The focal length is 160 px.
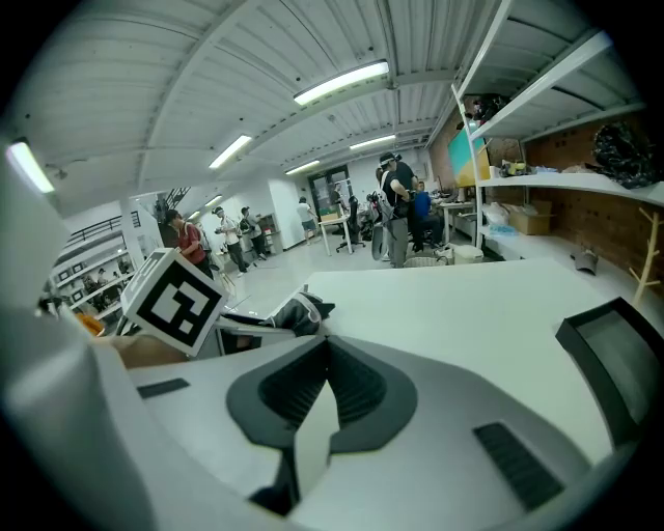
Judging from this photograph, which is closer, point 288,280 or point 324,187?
point 288,280

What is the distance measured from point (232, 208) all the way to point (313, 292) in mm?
5847

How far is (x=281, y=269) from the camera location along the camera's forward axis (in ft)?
11.391

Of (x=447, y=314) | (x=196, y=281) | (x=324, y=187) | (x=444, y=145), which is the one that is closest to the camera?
(x=196, y=281)

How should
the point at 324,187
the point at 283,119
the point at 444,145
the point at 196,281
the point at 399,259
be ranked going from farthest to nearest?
the point at 324,187
the point at 444,145
the point at 283,119
the point at 399,259
the point at 196,281

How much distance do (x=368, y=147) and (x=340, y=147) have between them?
3.438 feet

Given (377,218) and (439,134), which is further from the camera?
(439,134)

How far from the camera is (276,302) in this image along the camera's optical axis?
7.164 ft

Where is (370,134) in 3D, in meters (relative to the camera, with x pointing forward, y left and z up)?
(3.535, -1.125, 3.495)

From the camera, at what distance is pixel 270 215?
181.06 inches

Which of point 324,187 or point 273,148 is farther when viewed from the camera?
point 324,187

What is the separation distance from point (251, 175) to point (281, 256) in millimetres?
2824

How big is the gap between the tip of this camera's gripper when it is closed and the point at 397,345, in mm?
167

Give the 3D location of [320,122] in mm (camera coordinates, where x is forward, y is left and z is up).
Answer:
(2751, 214, 3021)

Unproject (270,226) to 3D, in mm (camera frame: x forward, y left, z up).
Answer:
(4737, 1895, 1108)

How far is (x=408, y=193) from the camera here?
4.982 feet

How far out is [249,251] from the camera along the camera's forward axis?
460.6 centimetres

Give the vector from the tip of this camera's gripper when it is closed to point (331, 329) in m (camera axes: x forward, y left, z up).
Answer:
(0.174, -0.010, -0.075)

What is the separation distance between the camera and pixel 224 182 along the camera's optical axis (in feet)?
13.236

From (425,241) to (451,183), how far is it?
1.918 meters

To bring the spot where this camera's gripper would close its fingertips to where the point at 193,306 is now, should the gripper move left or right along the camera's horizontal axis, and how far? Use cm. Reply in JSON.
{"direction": "left", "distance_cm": 10.2}

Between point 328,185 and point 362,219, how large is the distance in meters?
2.053

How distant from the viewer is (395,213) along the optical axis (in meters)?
1.670

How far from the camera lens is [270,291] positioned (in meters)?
2.523

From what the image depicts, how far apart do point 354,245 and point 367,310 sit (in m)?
3.535

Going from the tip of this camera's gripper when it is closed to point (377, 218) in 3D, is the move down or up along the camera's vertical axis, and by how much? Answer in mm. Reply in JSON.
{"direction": "up", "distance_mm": 607}

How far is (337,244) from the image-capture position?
13.537 feet
